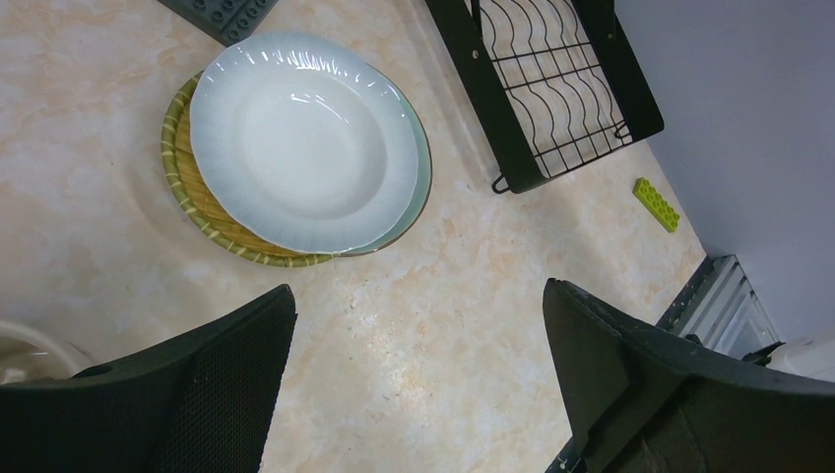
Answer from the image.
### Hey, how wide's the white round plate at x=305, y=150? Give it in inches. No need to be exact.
About 7 inches across.

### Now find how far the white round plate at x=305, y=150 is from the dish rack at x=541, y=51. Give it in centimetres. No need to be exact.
I'd say 38 centimetres.

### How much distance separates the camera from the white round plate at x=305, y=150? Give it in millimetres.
Maybe 363 millimetres.

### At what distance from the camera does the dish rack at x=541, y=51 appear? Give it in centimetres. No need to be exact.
It's 57 centimetres away.

